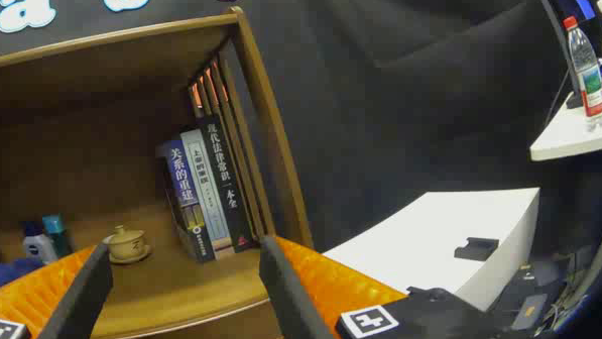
Q1. Say the depth of the spot at x=329, y=20. Tell me briefly.
A1. About 131.9 centimeters.

Q2. Between the spot at x=205, y=247 and the spot at x=298, y=53, what's closest to the camera? Tell me briefly.
A2. The spot at x=205, y=247 is closer.

Q3. is the camera less than 70 centimeters away from the spot at x=253, y=44
True or false?
A3. true

Q4. So how far away from us is the spot at x=41, y=127 in this picture? Tell me briefly.
A4. Around 53.3 centimeters.

